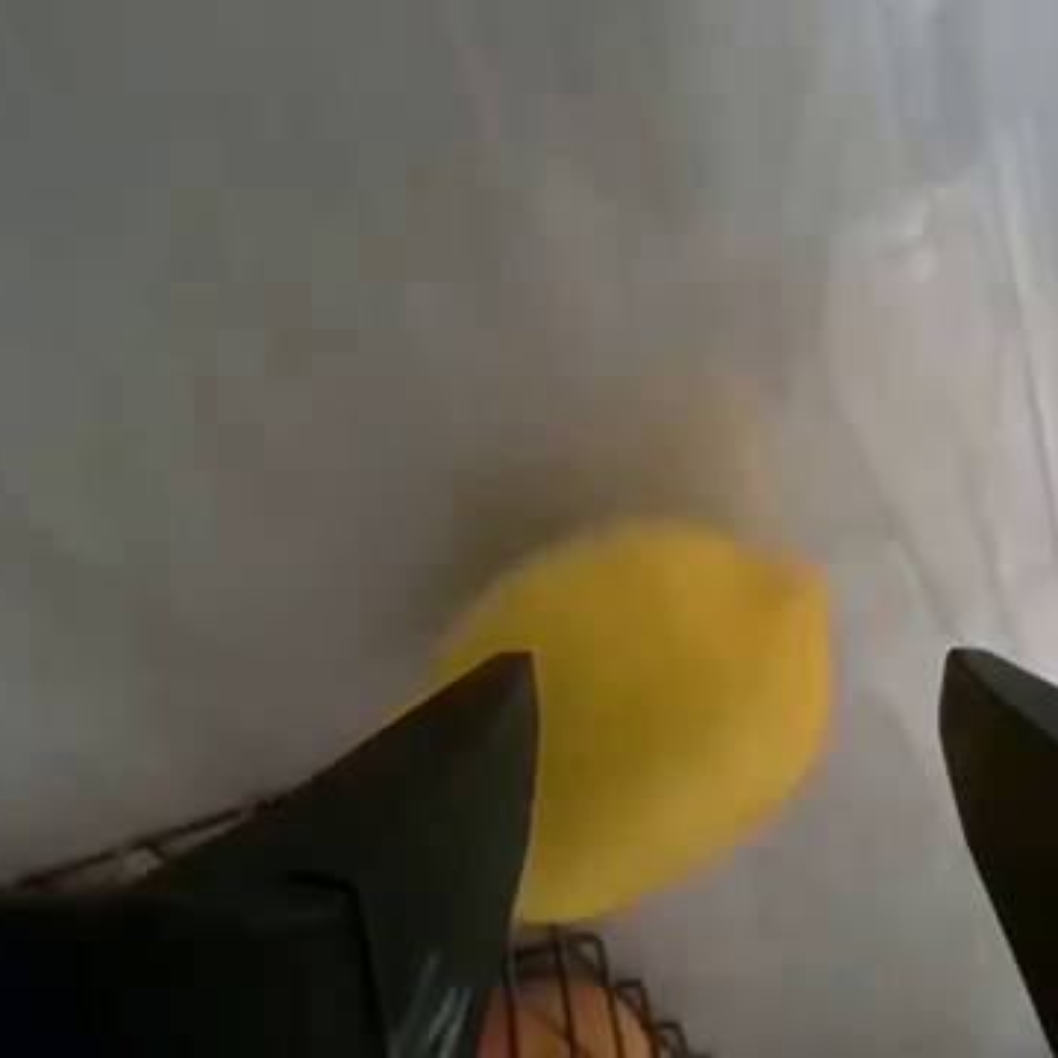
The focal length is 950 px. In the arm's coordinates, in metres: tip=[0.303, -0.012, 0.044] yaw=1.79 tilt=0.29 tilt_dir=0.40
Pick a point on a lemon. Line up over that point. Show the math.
Lemon: pixel (648, 709)
Going straight down, the gripper lands at: (707, 535)
Gap right in the image ≈ -0.008 m
Gap up in the image ≈ -0.015 m
Image right, in the arm's axes = (cos(yaw), sin(yaw)) = (cos(1.79), sin(1.79)) = (-0.217, 0.976)
Image up, in the arm's axes = (-sin(yaw), cos(yaw)) = (-0.976, -0.217)
Move = gap right * image right + gap up * image up = -0.008 * (-0.217, 0.976) + (-0.015) * (-0.976, -0.217) = (0.016, -0.005) m
Target = tip + move = (0.303, -0.012) + (0.016, -0.005) = (0.319, -0.017) m
Distance to move = sqrt(0.016^2 + (-0.005)^2) = 0.017 m
Lined up before the move (within 0.02 m)? 0.017 < 0.02, so yes
